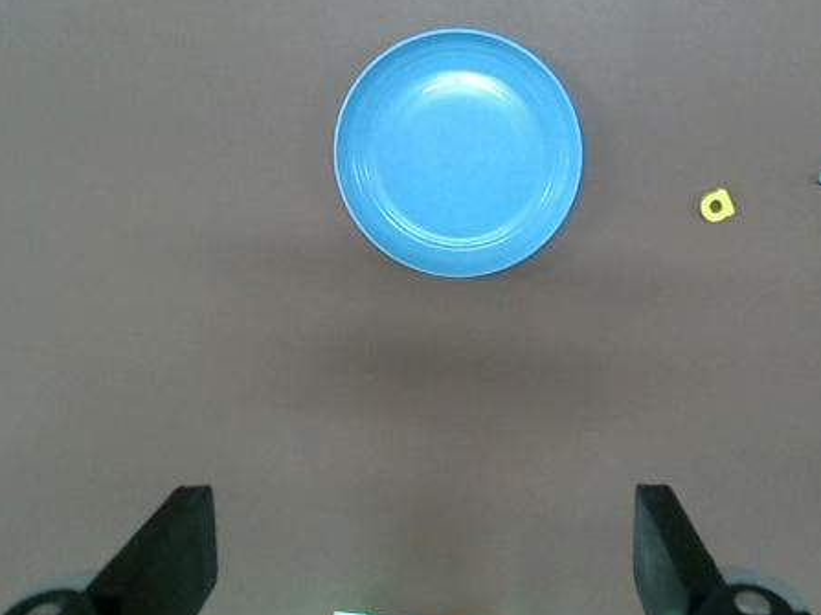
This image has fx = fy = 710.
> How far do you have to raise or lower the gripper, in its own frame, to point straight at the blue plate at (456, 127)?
up: 11 cm
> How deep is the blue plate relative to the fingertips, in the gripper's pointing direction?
43 cm
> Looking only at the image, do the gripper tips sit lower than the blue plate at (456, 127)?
yes
